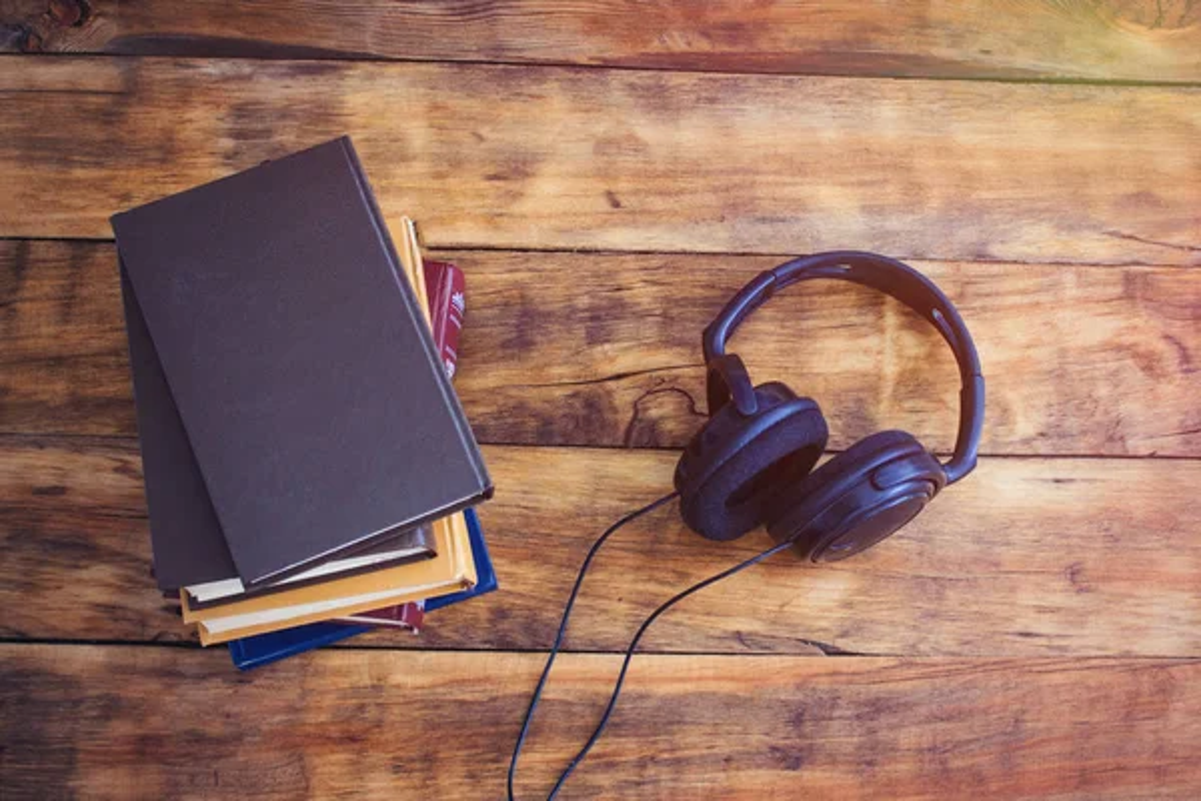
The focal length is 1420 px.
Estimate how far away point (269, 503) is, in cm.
70.4
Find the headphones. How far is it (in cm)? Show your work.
Position in the image: (795, 431)
Edges: (703, 535), (951, 307)
Apparent span = sqrt((951 - 703)**2 + (535 - 307)**2) = 337 px
Physical span ~ 18.3 cm
Distance = focal length * physical span / apparent span = 1420 * 18.3 / 337 = 77.1 cm
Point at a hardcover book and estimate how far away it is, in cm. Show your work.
Position in the image: (293, 367)
Edges: (229, 179), (357, 551)
Apparent span = sqrt((357 - 229)**2 + (551 - 179)**2) = 393 px
Physical span ~ 20.2 cm
Distance = focal length * physical span / apparent span = 1420 * 20.2 / 393 = 73.0 cm
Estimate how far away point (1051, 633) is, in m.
0.858
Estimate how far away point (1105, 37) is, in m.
0.942
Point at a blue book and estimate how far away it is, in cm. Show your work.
Position in the image: (341, 631)
Edges: (235, 663), (491, 559)
Apparent span = sqrt((491 - 235)**2 + (663 - 559)**2) = 276 px
Physical span ~ 16.0 cm
Distance = focal length * physical span / apparent span = 1420 * 16.0 / 276 = 82.3 cm
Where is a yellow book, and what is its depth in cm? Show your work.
Position in the image: (345, 591)
Edges: (185, 621), (473, 559)
Apparent span = sqrt((473 - 185)**2 + (621 - 559)**2) = 295 px
Physical span ~ 15.6 cm
Distance = focal length * physical span / apparent span = 1420 * 15.6 / 295 = 75.1 cm
